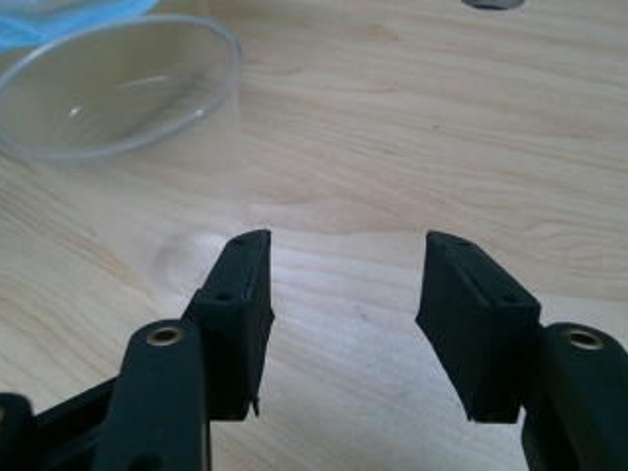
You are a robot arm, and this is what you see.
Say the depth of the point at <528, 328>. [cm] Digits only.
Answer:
7.1
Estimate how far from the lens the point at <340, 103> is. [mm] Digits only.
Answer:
261
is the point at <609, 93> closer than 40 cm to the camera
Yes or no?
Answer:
Yes.
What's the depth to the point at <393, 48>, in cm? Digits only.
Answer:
29.7
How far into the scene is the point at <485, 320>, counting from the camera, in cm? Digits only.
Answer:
7.2
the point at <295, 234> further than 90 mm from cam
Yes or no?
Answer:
Yes.
